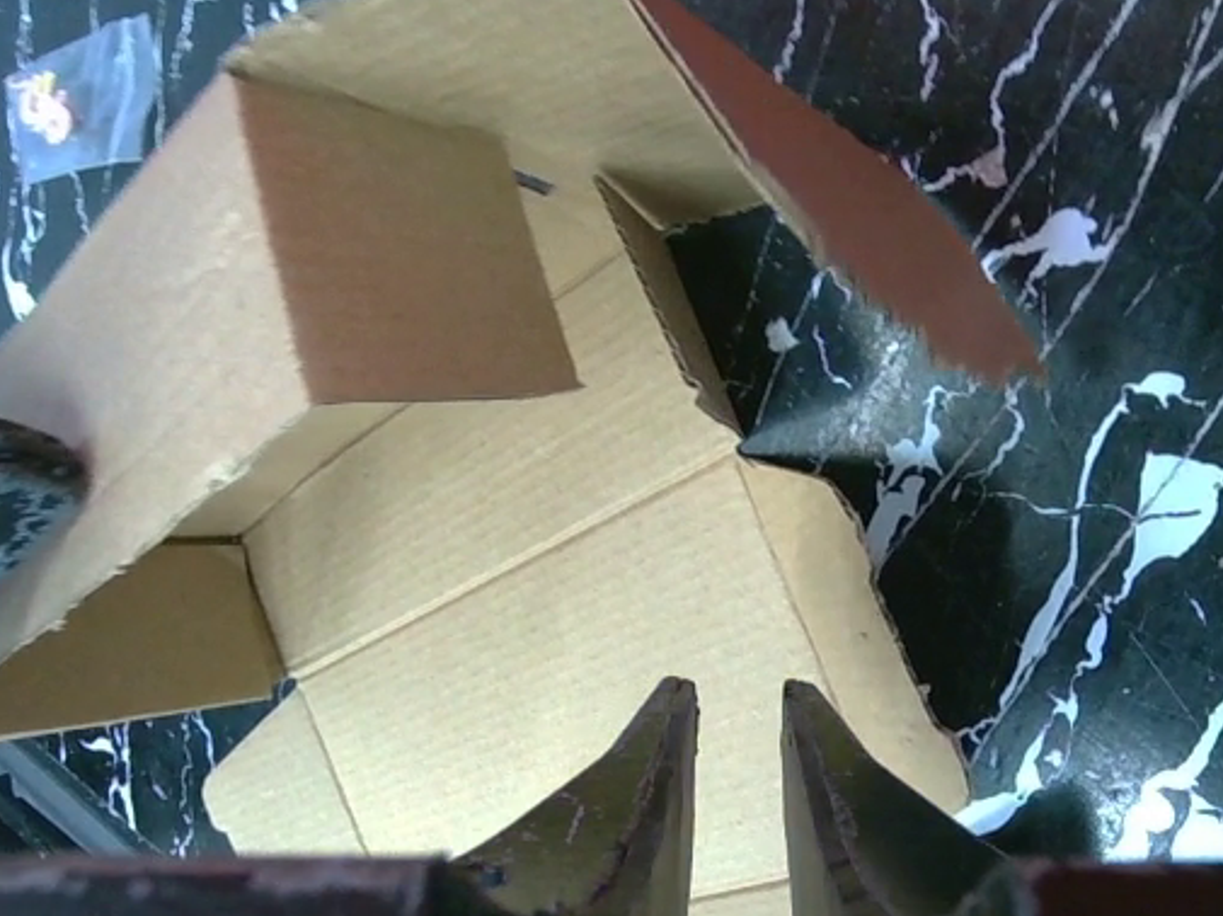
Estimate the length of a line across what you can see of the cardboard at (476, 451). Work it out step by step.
Physical size ≈ 15.6 cm
Edges: (86, 245), (908, 680)
Size in pixels = √((908 - 86)² + (680 - 245)²) = 930 px
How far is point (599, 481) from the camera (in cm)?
21.6
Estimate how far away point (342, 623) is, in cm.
26.4
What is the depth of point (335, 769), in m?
0.28
